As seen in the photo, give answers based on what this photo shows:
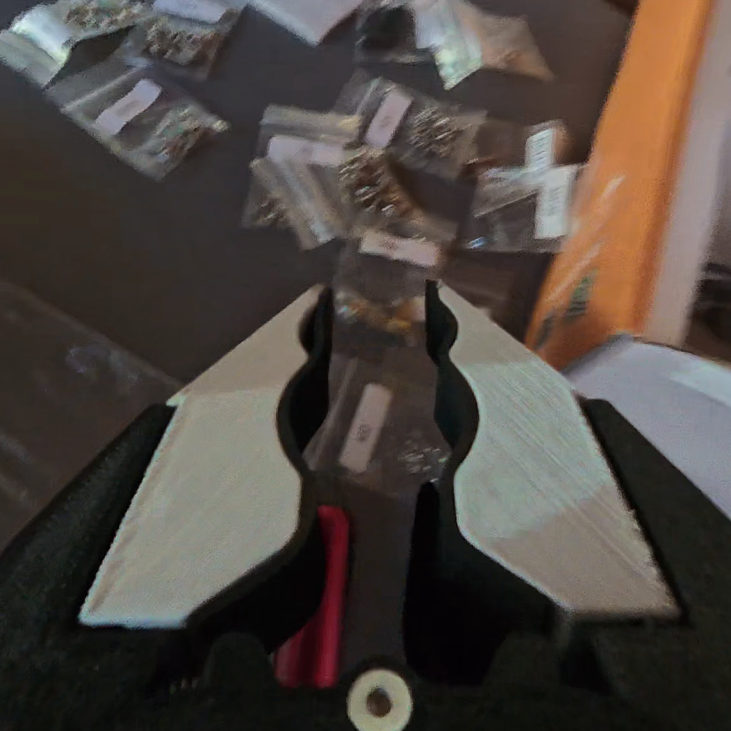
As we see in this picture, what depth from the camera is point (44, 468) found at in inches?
7.27

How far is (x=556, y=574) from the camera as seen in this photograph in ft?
0.220

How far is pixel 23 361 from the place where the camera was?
0.195 metres

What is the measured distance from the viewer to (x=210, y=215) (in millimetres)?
218

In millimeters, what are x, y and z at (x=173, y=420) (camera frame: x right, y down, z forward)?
(-31, 8, 91)

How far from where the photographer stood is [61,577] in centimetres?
6.9

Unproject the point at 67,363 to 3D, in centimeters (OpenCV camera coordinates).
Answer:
(-10.1, -0.2, 19.6)

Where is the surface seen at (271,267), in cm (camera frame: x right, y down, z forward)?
(-3.5, -3.9, 21.4)

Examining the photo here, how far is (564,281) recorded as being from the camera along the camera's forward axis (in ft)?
0.595

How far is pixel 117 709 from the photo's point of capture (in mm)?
57

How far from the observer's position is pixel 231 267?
21.2cm

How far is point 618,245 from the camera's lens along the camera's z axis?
14.3 cm
